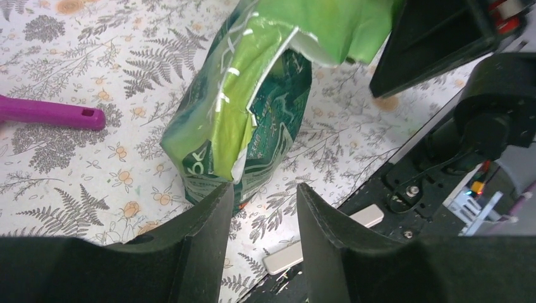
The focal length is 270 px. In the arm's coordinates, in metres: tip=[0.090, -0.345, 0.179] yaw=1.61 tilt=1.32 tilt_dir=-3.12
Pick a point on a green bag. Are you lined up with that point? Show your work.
Green bag: at (231, 132)
Where the gripper would land if it went straight down: (256, 237)
Gap right in the image: about -0.021 m
Gap up in the image: about 0.034 m
Image right, in the arm's axes = (cos(yaw), sin(yaw)) = (cos(1.61), sin(1.61)) = (-0.039, 0.999)
Image up, in the arm's axes = (-sin(yaw), cos(yaw)) = (-0.999, -0.039)
Move = gap right * image right + gap up * image up = -0.021 * (-0.039, 0.999) + 0.034 * (-0.999, -0.039) = (-0.033, -0.022) m
Goal = tip + move = (0.090, -0.345) + (-0.033, -0.022) = (0.057, -0.367) m
Distance to move = sqrt((-0.033)^2 + (-0.022)^2) = 0.040 m
Lined up (within 0.02 m)? 0.040 >= 0.02, so no
